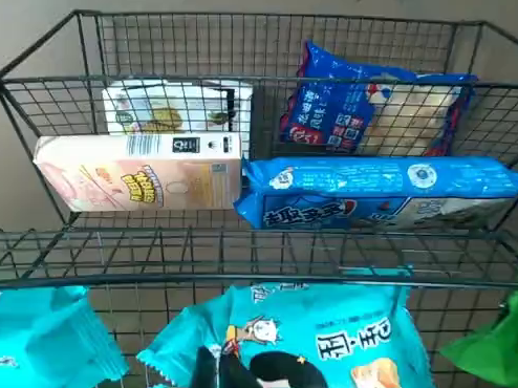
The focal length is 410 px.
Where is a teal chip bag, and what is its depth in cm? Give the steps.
Position in the image: (324, 341)
Edge pixels: (157, 336), (422, 346)
Apparent span = √((422 − 157)² + (346 − 336)²) = 265 px
True span ≈ 10.3 cm
Depth = focal length × true span ÷ apparent span = 410 × 10.3 ÷ 265 = 15.9 cm
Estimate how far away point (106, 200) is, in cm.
34.7
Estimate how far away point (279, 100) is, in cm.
47.5
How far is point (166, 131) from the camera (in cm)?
43.5
